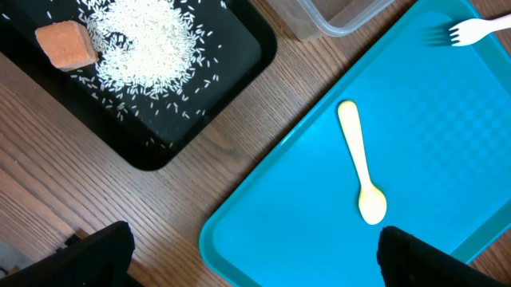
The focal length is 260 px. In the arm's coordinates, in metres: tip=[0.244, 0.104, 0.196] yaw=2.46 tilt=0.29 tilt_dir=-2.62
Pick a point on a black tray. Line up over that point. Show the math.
Black tray: at (148, 138)
Going straight down, the gripper lands at: (236, 141)
Error right in the picture ≈ -0.096 m
Error up in the picture ≈ 0.004 m
Picture right, in the arm's axes = (cos(yaw), sin(yaw)) = (cos(2.46), sin(2.46)) = (-0.777, 0.630)
Picture up, in the arm's axes = (-sin(yaw), cos(yaw)) = (-0.630, -0.777)
Move = error right × picture right + error up × picture up = -0.096 × (-0.777, 0.630) + 0.004 × (-0.630, -0.777) = (0.072, -0.064) m
Goal = tip + move = (0.244, 0.104) + (0.072, -0.064) = (0.316, 0.040) m
Length of the move = √(0.072² + (-0.064)²) = 0.096 m
Lined up to begin with (within 0.02 m)? 0.096 ≥ 0.02, so no
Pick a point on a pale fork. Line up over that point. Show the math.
Pale fork: at (473, 29)
Going straight down, the gripper lands at: (236, 141)
Error right in the picture ≈ 0.248 m
Error up in the picture ≈ 0.123 m
Picture right, in the arm's axes = (cos(yaw), sin(yaw)) = (cos(2.46), sin(2.46)) = (-0.777, 0.630)
Picture up, in the arm's axes = (-sin(yaw), cos(yaw)) = (-0.630, -0.777)
Move = error right × picture right + error up × picture up = 0.248 × (-0.777, 0.630) + 0.123 × (-0.630, -0.777) = (-0.270, 0.061) m
Goal = tip + move = (0.244, 0.104) + (-0.270, 0.061) = (-0.026, 0.165) m
Length of the move = √((-0.270)² + 0.061²) = 0.277 m
Lined up to begin with (within 0.02 m)? 0.277 ≥ 0.02, so no
